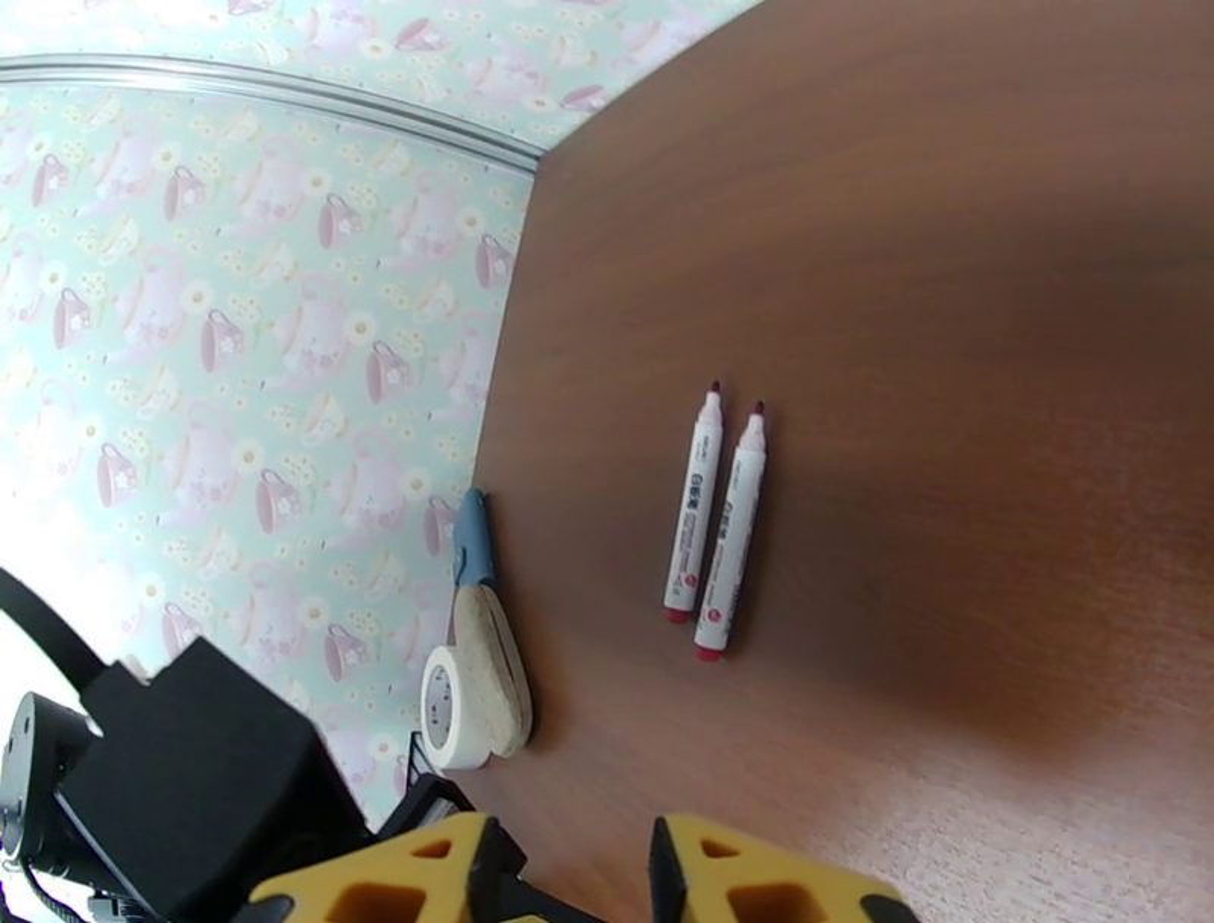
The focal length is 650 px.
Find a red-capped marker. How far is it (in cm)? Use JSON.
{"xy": [739, 507], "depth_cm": 30.4}
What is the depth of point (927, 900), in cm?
18.5
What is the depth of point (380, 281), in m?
0.663
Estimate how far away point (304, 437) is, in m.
0.642
